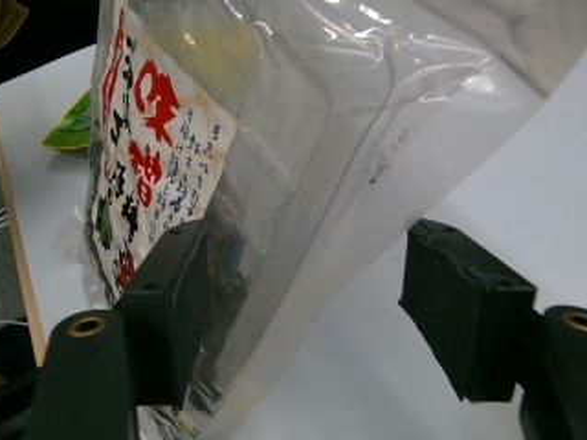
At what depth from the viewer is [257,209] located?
129 mm

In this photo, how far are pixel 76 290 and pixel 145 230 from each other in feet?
0.47

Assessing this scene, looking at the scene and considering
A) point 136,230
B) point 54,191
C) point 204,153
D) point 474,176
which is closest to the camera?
point 204,153

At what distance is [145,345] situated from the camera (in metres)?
0.07

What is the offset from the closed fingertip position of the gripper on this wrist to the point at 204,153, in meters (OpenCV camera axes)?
(-0.034, -0.030, 0.026)

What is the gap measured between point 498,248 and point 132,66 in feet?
0.76

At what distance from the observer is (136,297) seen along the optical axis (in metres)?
0.07

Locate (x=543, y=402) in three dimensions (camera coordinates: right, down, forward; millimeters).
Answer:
(40, 29, 66)

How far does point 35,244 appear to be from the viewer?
0.30 metres

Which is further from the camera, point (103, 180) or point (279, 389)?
point (279, 389)

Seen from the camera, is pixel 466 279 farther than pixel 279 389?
No

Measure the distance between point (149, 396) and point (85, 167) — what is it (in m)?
0.32

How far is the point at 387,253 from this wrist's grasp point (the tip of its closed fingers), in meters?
0.16

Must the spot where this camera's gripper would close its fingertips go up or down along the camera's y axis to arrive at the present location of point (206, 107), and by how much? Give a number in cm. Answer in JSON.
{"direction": "up", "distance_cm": 4.5}

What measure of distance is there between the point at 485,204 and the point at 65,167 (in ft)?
1.12

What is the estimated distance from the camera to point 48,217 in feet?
1.03

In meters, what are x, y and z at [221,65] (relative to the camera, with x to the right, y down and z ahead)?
(-0.024, -0.051, 0.129)

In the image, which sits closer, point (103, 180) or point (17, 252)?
point (103, 180)

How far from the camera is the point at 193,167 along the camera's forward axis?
0.14m

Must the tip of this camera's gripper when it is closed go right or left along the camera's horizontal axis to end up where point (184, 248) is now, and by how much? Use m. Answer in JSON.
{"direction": "left", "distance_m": 0.027}

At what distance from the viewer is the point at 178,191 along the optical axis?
0.15 meters

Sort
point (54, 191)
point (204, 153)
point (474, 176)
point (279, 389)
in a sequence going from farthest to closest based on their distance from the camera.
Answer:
point (54, 191)
point (474, 176)
point (279, 389)
point (204, 153)

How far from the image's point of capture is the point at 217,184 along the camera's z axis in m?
0.14

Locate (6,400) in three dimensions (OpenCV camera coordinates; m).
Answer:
(-0.046, 0.029, 0.061)

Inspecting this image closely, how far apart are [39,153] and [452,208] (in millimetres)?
361

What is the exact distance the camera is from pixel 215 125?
134 mm
